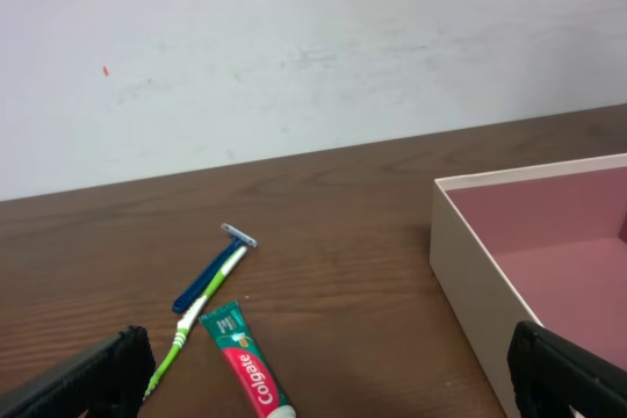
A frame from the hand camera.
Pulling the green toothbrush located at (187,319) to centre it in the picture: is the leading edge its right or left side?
Right
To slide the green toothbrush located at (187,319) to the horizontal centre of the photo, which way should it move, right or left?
Right
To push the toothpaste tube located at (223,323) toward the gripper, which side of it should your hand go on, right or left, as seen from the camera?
Left
